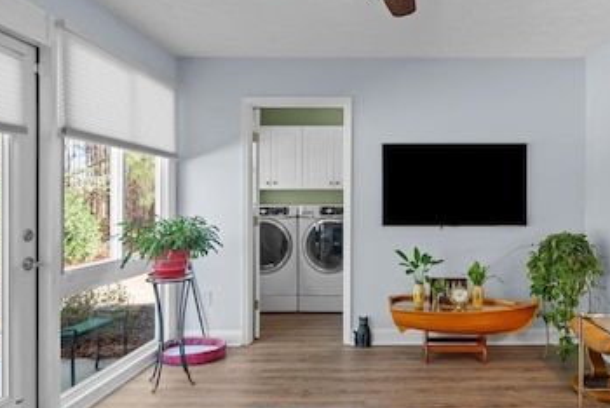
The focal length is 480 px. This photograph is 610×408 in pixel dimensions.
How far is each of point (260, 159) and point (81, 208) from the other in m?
2.62

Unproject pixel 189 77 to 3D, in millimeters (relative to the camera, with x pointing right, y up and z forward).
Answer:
(-959, 1101, 4448)

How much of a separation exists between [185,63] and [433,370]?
3.31m

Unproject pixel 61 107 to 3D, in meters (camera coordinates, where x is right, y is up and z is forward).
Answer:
(-1.33, 0.55, 3.02)

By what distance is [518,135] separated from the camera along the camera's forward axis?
397 centimetres

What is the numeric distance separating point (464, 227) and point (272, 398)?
212cm

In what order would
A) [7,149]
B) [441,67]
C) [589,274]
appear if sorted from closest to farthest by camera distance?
[7,149], [589,274], [441,67]

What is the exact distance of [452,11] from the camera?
3064 mm

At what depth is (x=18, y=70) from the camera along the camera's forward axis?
274 cm

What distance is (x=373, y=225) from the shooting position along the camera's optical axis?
4200 millimetres

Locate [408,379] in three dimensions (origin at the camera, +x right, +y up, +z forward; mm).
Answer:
(748, -1242, 3297)

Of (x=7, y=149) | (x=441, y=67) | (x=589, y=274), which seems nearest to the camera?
(x=7, y=149)

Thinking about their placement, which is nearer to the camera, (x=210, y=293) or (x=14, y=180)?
(x=14, y=180)

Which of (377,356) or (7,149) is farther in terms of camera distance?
(377,356)

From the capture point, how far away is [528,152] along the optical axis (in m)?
3.95

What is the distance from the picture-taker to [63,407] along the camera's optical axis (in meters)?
3.00

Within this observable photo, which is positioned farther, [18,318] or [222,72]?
[222,72]

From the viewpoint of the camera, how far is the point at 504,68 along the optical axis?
397cm

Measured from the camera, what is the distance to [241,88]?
14.3 feet

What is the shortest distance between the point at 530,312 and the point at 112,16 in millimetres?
3666

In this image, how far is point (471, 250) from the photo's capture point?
159 inches

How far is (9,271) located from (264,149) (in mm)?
3339

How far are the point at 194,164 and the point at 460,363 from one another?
281 centimetres
